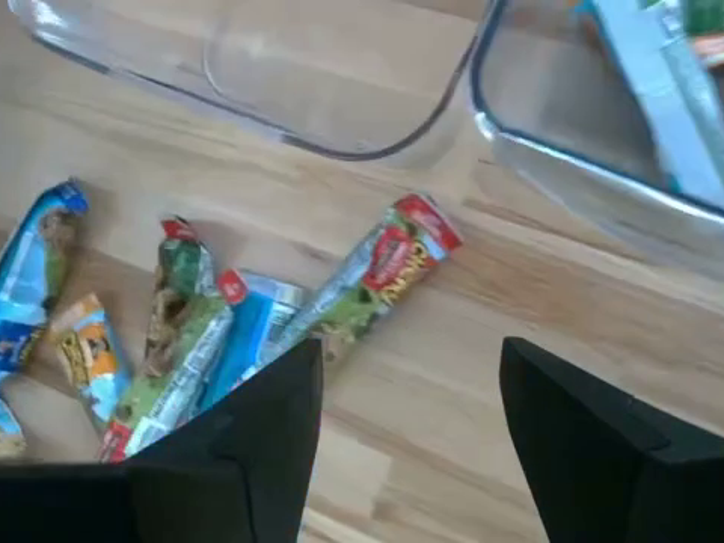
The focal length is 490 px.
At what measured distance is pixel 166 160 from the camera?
0.280 metres

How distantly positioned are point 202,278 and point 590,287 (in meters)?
0.192

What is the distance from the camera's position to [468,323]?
246 millimetres

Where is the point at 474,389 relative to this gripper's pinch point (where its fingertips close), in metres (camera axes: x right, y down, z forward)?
(0.045, 0.040, 0.136)

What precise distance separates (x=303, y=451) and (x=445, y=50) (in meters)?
0.223

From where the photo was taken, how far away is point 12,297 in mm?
273

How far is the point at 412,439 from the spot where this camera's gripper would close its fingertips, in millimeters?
157

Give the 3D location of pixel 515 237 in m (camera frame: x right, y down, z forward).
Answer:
(0.075, -0.017, 0.242)

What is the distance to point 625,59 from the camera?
0.684 feet

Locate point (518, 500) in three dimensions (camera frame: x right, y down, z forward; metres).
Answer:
(0.077, 0.113, 0.241)

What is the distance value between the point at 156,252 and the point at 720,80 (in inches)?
11.70

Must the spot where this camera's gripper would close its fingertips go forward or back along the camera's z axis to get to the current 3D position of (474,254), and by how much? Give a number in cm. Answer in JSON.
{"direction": "forward", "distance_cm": 13.7}

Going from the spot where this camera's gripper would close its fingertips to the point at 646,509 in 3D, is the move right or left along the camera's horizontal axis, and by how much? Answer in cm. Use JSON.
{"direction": "right", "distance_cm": 2.3}

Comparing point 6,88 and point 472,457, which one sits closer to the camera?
point 472,457

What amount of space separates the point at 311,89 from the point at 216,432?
0.230m

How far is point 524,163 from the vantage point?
0.789 feet

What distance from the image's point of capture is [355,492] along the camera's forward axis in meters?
0.255

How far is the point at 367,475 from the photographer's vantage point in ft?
0.834

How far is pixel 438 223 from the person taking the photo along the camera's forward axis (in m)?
0.236

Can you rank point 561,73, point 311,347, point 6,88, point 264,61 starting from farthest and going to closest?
point 6,88, point 264,61, point 561,73, point 311,347

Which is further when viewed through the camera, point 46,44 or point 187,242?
point 46,44

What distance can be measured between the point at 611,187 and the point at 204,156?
0.213 metres

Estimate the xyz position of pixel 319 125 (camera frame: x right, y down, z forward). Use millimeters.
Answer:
(-23, -77, 261)

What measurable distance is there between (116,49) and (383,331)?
22.6 cm

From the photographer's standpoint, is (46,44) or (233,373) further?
(46,44)

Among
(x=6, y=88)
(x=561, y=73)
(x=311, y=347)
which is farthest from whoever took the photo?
(x=6, y=88)

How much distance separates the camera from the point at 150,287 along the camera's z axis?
28.0 centimetres
